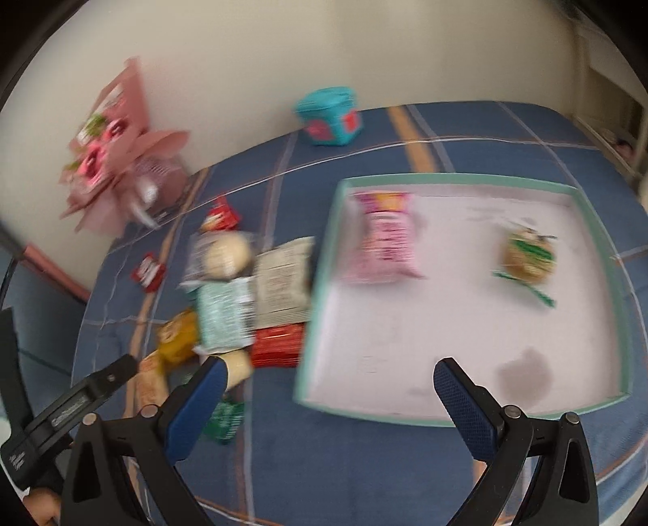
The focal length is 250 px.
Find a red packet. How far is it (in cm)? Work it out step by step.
Pixel: (278, 346)
Endpoints: (277, 326), (278, 367)
Apparent size = sqrt((278 - 277)**2 + (367 - 326)**2) = 41 px
Real size ~ 3.7 cm
Depth = focal length * real size / apparent size = 250 * 3.7 / 41 = 22.6 cm
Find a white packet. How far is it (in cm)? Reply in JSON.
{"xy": [284, 279], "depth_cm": 22.3}
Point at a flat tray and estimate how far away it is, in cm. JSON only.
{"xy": [320, 283], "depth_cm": 20.6}
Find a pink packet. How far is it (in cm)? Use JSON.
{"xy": [385, 239], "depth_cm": 19.4}
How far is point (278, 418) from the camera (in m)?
0.190
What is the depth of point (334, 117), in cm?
30.6
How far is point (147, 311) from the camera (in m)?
0.318
